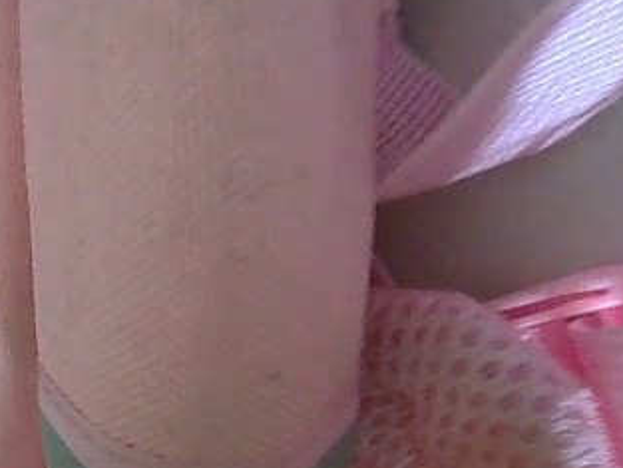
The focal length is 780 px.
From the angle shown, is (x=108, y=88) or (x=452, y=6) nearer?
(x=108, y=88)

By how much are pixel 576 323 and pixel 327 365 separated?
0.04m

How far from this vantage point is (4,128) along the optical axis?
0.09 meters

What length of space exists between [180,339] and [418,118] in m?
0.05

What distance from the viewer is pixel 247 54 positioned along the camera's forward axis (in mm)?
64

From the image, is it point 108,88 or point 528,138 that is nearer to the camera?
point 108,88

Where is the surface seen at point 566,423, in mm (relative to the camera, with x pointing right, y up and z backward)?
(27, -20, -86)

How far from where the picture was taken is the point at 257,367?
2.78 inches

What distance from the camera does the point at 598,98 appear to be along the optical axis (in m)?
0.09

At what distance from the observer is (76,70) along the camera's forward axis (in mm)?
67

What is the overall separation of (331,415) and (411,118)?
0.142 feet

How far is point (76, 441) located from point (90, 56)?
38 mm

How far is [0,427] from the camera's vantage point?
106 mm

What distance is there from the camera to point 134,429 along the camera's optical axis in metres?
0.07

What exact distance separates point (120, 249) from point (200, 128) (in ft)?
0.04

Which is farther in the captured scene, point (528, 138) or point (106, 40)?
point (528, 138)

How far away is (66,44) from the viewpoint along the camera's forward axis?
0.07 m

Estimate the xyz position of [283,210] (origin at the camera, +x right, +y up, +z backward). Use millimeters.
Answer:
(-3, 2, -68)

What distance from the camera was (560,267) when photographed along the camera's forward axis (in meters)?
0.10

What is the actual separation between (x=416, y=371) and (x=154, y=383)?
0.04m

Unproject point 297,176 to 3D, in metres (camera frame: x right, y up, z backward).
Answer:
(-0.001, 0.005, -0.068)
